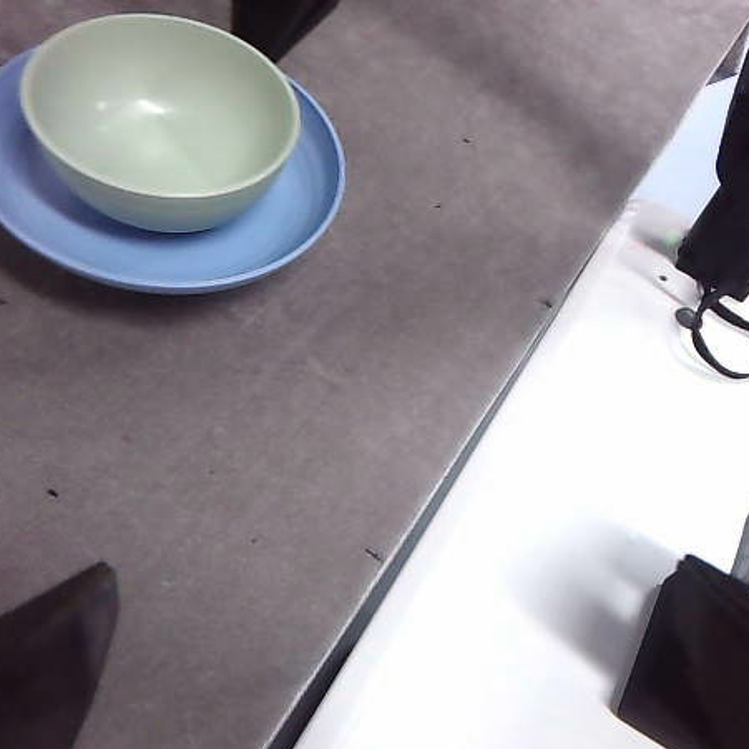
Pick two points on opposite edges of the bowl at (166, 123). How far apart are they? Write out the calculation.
Actual span: about 14.7 cm
Edges: (39, 47), (270, 185)
Apparent span = sqrt((270 - 39)^2 + (185 - 47)^2) = 269 px
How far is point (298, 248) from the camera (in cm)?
43.7
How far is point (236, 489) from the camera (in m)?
0.384
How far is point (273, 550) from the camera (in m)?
0.371
